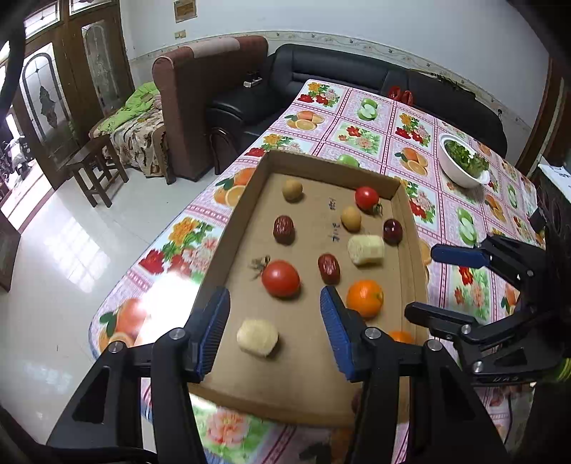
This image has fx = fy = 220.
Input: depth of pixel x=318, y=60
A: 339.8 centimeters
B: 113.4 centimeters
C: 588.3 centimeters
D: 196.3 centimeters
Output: B
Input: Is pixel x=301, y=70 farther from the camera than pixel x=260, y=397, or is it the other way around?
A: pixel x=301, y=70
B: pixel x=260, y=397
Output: A
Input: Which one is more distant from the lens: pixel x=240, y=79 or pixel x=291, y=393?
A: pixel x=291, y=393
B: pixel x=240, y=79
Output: B
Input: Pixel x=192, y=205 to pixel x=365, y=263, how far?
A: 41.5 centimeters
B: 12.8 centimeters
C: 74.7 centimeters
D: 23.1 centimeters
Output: D
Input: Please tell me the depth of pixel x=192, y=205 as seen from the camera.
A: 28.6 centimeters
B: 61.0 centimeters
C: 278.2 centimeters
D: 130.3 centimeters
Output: A
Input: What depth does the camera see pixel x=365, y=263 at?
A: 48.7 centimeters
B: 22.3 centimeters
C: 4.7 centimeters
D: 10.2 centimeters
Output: B
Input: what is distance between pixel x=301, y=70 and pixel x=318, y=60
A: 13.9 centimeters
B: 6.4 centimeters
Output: A
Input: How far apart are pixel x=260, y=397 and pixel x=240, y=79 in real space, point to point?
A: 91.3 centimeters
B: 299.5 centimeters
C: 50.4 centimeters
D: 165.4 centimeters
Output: D
